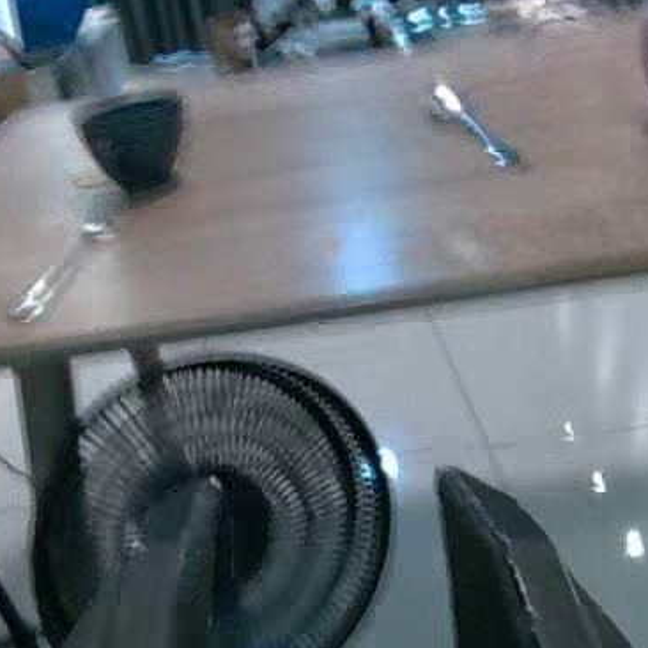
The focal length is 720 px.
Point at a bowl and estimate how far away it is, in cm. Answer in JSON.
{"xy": [130, 131], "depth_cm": 56.4}
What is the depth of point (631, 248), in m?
0.392
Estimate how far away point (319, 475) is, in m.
0.610
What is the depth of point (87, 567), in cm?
58.1
